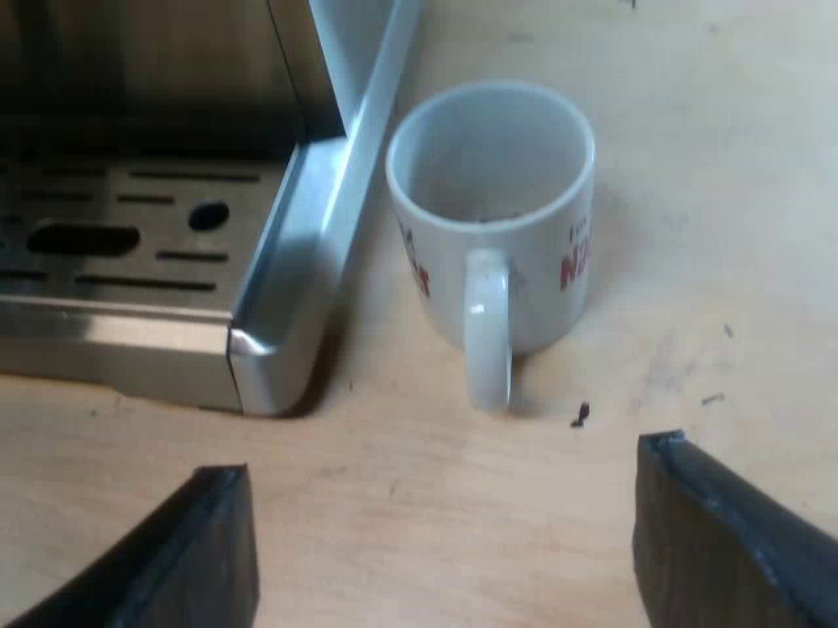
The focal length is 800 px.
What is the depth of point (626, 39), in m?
0.486
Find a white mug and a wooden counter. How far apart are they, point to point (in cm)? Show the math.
White mug: pixel (491, 196), depth ≈ 37.5 cm
Wooden counter: pixel (393, 497), depth ≈ 34.1 cm
Offset across the image ≈ 14.1 cm
Depth offset = 37.5 - 34.1 = 3.4 cm
Distance = √(offset across the image² + depth offset²) = √(14.1² + 3.4²) = 14.5 cm
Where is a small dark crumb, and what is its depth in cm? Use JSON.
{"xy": [582, 415], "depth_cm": 35.1}
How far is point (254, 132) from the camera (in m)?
0.394
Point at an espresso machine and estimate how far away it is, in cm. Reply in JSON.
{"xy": [157, 79], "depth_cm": 37.9}
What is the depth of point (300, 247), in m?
0.356
